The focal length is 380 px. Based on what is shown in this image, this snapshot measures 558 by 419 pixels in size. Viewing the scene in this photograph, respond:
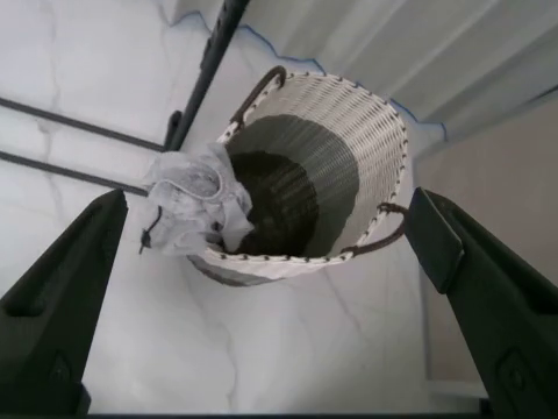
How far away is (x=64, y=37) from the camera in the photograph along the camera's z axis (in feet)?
3.358

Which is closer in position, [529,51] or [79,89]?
[79,89]

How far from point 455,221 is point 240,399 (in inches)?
35.87

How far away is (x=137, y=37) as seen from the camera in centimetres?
113.1

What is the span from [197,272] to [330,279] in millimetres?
416

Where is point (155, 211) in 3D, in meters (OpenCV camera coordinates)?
(-0.189, 0.002, 0.560)

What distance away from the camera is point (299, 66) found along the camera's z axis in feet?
4.505

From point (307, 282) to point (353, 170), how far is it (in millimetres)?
373

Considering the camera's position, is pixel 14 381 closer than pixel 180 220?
Yes

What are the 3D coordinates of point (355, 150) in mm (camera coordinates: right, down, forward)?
(181, -142, 934)

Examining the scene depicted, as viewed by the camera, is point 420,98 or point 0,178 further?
point 420,98

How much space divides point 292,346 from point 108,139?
75.7cm

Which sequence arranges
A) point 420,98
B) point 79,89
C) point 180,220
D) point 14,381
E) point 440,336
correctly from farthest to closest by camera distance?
point 420,98, point 440,336, point 79,89, point 180,220, point 14,381

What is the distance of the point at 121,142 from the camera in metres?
0.996

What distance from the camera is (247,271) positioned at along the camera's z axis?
27.74 inches

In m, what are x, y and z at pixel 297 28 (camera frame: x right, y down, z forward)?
(0.056, -0.587, 1.229)

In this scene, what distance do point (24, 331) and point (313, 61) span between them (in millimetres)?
1426

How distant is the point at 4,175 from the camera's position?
0.842m

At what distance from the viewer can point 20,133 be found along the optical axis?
0.888m

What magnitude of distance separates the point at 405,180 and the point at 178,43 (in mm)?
931

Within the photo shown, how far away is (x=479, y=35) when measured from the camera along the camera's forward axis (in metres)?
1.176

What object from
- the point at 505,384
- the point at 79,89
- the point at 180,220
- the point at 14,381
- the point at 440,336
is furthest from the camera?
the point at 440,336

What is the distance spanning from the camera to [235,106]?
1.210 meters
